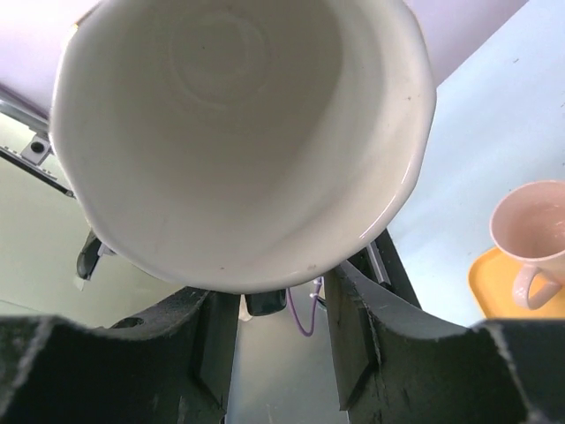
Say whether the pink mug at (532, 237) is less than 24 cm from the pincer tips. No
